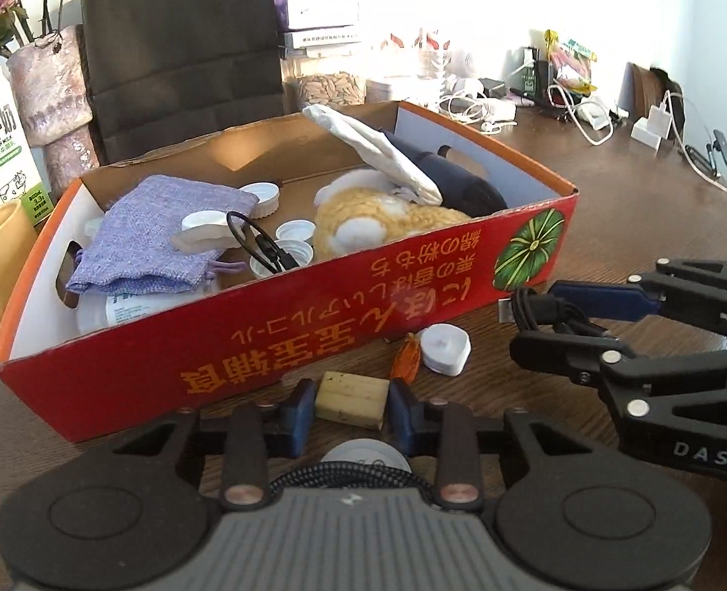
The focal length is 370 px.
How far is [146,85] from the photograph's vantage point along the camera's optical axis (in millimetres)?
350

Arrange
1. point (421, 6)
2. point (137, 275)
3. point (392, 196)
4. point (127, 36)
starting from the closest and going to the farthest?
1. point (137, 275)
2. point (392, 196)
3. point (127, 36)
4. point (421, 6)

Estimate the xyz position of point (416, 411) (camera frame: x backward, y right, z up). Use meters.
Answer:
(-0.104, 0.016, -0.034)

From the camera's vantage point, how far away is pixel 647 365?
0.096 metres

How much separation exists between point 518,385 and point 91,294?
234 mm

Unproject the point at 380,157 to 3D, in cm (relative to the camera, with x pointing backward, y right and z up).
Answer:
(-19.0, 0.9, 7.5)

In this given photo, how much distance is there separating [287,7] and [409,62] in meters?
0.257

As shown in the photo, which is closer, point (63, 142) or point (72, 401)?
point (72, 401)

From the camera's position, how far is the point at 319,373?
18.7 centimetres

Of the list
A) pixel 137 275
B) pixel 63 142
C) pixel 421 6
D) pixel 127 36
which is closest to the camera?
pixel 137 275

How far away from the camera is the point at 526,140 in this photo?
46.9 cm

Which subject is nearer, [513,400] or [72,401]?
[72,401]

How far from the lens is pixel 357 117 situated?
1.089ft

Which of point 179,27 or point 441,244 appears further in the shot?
point 179,27

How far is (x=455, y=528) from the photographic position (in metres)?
0.050

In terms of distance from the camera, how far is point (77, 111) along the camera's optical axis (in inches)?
12.63

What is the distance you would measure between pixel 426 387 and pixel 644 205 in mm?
385

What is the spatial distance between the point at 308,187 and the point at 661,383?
316 mm

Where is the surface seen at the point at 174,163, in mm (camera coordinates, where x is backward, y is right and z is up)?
(-280, -166, 117)

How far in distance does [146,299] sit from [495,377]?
0.183m

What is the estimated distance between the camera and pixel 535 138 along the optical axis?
1.575 ft

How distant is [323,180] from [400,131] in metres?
0.095

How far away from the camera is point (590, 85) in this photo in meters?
0.682
